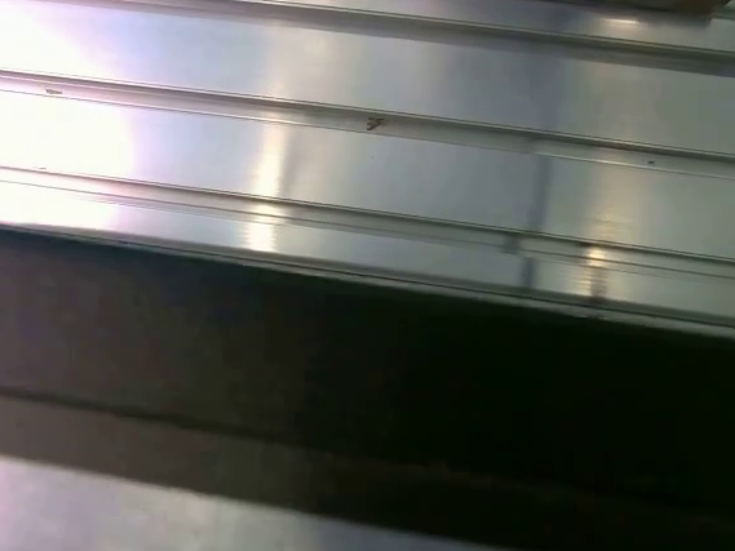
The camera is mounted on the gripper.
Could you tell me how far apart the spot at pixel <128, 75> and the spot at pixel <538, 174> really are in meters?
0.172 metres
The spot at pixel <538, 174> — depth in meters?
0.204 metres
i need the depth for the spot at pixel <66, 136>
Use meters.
0.212 metres
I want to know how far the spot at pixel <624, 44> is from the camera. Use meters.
0.204 metres
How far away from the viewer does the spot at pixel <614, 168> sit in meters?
0.203 metres
